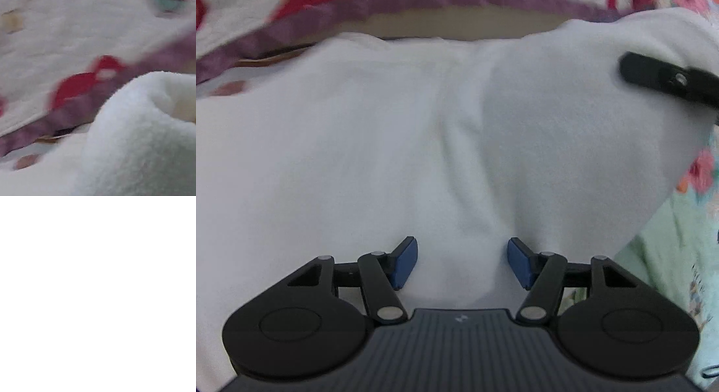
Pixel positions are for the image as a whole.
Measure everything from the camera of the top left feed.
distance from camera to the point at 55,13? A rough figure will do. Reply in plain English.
Looks like 46 cm.

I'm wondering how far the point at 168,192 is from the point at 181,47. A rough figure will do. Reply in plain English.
Straight line: 37 cm.

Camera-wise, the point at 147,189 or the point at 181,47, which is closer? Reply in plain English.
The point at 147,189 is the nearer one.

